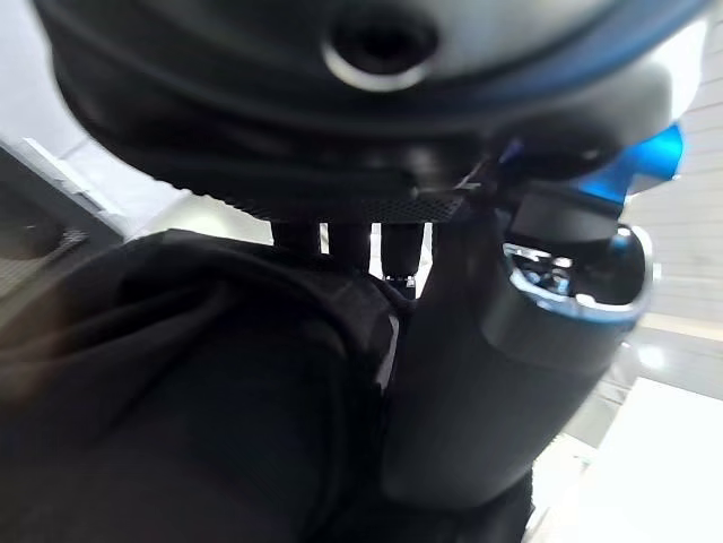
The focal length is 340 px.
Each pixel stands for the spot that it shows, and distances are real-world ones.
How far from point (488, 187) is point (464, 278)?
0.058 feet

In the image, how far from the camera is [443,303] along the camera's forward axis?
0.069m

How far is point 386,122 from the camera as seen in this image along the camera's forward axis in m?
0.053

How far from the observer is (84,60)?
0.046m

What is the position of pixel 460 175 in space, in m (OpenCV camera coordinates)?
(0.015, -0.020, 0.063)

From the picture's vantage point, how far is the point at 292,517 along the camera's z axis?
0.076m

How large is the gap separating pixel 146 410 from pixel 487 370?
0.071m

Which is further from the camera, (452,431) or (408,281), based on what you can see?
(408,281)

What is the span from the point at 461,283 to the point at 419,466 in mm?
45

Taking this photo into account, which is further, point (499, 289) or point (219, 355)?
point (219, 355)

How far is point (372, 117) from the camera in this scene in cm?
5.3

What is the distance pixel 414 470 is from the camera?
0.081 metres

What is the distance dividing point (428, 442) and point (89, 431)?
0.225 feet

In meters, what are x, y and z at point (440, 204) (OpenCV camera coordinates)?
(0.013, -0.017, 0.074)

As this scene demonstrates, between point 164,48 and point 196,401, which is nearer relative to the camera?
point 164,48

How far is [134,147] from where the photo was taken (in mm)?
61

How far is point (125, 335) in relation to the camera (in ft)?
0.255

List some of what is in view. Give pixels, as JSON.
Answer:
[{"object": "black cloth", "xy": [191, 396]}]
